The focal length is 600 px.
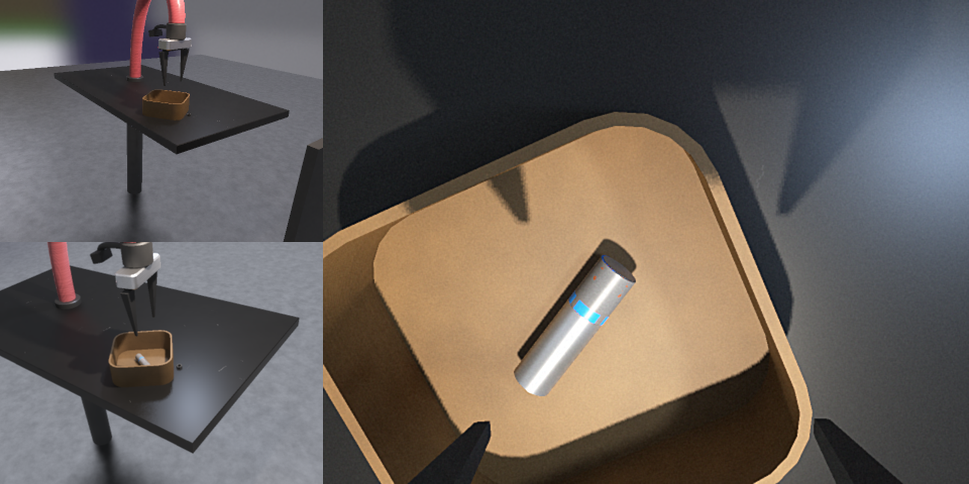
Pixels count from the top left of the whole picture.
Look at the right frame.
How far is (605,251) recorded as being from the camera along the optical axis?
0.260 m

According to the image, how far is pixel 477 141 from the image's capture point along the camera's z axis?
0.253 m

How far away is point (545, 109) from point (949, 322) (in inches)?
7.96

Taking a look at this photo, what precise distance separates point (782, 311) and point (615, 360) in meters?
0.078

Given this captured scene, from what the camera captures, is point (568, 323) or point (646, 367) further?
point (646, 367)

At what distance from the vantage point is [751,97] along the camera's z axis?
0.817 ft

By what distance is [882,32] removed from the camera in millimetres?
244

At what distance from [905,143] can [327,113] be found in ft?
0.799

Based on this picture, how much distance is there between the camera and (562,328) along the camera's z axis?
9.81 inches

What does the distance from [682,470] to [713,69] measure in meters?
0.167

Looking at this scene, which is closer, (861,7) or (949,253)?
(861,7)

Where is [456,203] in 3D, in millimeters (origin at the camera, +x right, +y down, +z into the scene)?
(-81, -17, 256)

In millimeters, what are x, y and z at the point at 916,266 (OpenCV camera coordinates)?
(120, 11, 264)

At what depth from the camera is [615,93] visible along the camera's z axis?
24.9cm

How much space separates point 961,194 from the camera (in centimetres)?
25.8

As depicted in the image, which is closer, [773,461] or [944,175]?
[773,461]

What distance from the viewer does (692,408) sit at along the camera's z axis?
27.5 centimetres
